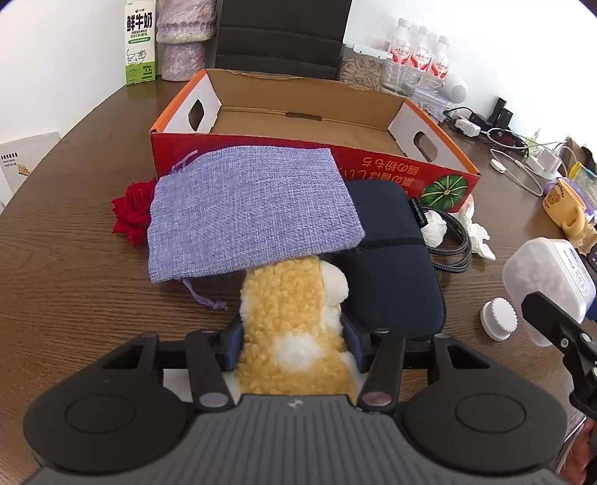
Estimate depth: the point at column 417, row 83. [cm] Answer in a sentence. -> From the lens, the point at column 417, row 83 is about 57.4cm away.
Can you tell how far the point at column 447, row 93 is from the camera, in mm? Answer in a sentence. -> Relative to the camera, the point at column 447, row 93 sits at a depth of 587mm.
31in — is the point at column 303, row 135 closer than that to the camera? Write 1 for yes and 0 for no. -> 1
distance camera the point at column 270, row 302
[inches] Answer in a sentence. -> The z-distance from the camera to the point at column 270, row 302 is 4.9in.
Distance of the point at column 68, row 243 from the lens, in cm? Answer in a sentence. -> The camera is separated from the point at column 68, row 243 by 19.5cm.
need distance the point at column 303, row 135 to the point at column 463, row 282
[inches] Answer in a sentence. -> The point at column 463, row 282 lies at a distance from the point at column 303, row 135 of about 11.1in.
